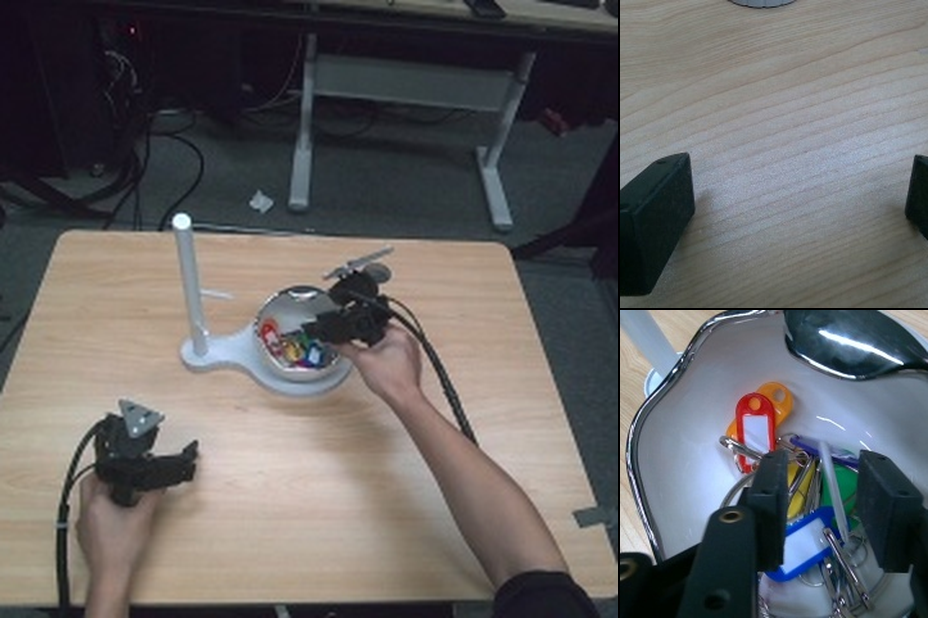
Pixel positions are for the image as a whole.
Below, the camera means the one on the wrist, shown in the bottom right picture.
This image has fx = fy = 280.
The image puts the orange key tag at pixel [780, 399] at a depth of 148 mm.
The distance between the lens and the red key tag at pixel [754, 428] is 152 mm.
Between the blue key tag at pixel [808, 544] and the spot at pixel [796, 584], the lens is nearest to the blue key tag at pixel [808, 544].
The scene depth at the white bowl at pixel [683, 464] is 139 mm.
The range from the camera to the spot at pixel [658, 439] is 127 mm.
